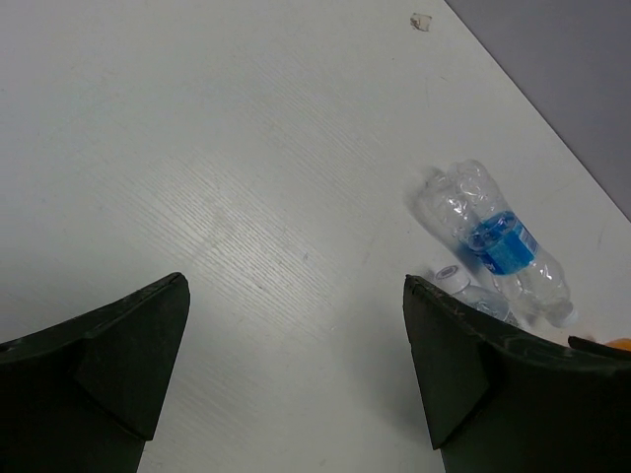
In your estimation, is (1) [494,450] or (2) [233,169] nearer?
(1) [494,450]

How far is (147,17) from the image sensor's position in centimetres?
33.1

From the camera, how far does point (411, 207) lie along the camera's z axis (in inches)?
16.29

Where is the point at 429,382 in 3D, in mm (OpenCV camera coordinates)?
(37, 43, 117)

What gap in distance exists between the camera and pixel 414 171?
41.9cm

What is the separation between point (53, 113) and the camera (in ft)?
0.98

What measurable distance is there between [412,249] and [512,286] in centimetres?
14.5

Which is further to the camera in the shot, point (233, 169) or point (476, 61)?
point (476, 61)

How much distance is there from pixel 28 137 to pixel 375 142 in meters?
0.31

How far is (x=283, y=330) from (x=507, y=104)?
1.286 feet

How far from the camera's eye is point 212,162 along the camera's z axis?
1.118ft

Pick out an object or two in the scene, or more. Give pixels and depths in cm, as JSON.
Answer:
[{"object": "blue-label bottle", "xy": [498, 241], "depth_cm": 38.8}]

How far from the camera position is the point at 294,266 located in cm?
36.0

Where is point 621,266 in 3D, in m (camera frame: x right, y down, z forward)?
(0.439, 0.037, 0.535)

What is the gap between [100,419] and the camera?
8.9 cm

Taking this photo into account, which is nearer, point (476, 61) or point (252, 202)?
point (252, 202)

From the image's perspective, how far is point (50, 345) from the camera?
7.9cm

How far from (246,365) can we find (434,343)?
0.834 ft
